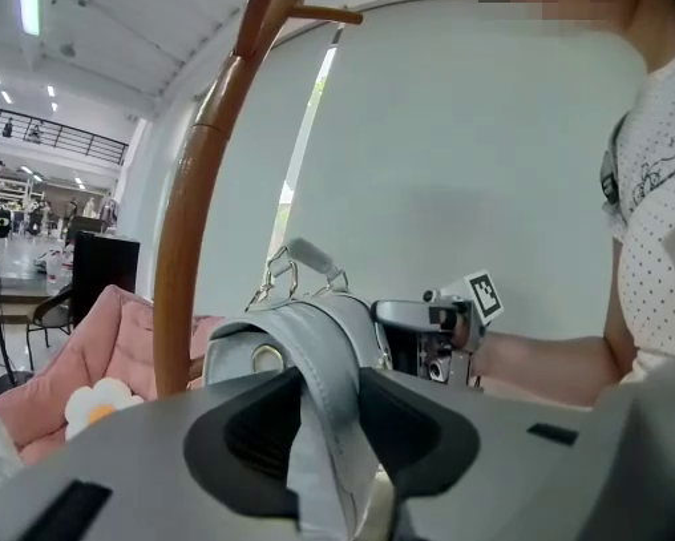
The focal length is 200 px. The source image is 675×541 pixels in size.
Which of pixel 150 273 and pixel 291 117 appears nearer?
pixel 291 117

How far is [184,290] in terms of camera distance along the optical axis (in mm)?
121

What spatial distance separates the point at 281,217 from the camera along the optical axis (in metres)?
0.715

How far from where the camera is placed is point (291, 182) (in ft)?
2.322

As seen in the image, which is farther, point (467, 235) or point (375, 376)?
point (467, 235)

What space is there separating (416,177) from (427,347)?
1.515 feet

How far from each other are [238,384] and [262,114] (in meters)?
1.229

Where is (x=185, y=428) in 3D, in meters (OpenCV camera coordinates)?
(-0.044, 0.047, 0.040)

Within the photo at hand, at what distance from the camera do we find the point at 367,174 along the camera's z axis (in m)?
0.578

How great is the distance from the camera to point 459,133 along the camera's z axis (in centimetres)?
46.5

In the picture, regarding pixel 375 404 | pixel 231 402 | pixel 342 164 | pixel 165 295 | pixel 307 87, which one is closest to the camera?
pixel 231 402

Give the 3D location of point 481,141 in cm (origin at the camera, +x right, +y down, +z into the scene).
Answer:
(40.4, -35.7, 43.8)

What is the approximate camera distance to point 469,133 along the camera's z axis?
17.78 inches

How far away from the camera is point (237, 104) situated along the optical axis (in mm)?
119

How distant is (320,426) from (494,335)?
28.8cm

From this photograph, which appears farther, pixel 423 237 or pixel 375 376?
pixel 423 237

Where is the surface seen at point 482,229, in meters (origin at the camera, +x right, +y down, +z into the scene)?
(0.359, -0.102, 0.434)

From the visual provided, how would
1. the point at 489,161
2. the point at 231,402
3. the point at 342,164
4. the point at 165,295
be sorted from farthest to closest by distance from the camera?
the point at 342,164
the point at 489,161
the point at 165,295
the point at 231,402

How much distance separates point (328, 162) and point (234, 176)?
0.565 m

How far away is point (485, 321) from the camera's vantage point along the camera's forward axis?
0.210 metres

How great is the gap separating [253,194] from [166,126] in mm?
1795

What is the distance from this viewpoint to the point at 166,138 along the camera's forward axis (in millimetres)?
1366

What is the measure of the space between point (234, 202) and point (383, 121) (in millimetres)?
728
